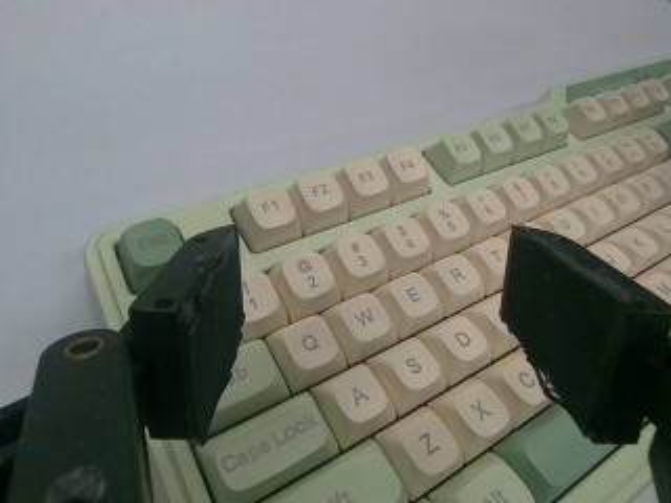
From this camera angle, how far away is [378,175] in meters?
0.165

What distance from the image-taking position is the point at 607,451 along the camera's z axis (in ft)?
0.421

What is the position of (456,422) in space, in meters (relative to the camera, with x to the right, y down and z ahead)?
(0.032, 0.046, 0.122)

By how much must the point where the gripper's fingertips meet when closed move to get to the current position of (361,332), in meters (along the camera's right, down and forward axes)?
(0.000, 0.021, 0.020)

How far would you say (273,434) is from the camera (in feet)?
0.363

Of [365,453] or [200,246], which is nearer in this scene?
[200,246]

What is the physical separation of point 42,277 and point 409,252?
0.130 meters

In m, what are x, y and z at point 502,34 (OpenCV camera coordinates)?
(0.127, -0.165, 0.347)

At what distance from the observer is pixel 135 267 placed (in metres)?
0.127

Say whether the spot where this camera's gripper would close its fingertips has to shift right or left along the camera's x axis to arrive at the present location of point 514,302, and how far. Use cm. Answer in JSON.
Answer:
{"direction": "right", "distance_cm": 3.1}

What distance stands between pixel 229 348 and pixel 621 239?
0.530ft

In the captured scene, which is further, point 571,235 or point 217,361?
point 571,235

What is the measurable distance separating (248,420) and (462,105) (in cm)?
22.9

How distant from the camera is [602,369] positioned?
0.072m

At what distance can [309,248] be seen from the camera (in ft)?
0.492

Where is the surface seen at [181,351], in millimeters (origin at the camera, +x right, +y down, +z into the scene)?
(-23, 15, 67)

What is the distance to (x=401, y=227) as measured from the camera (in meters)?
0.154

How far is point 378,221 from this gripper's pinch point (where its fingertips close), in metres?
0.053

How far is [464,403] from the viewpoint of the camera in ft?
0.410

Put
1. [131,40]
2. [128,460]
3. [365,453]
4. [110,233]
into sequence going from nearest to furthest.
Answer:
1. [128,460]
2. [365,453]
3. [110,233]
4. [131,40]

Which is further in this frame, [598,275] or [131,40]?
[131,40]

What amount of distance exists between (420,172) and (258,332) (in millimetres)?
86

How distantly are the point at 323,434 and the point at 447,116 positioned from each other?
20.9 cm

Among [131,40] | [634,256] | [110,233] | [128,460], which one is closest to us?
[128,460]

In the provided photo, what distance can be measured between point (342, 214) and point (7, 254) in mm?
123

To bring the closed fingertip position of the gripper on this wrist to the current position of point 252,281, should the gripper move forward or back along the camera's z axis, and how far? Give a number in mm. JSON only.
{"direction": "forward", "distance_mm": 19}

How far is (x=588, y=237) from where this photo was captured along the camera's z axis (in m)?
0.178
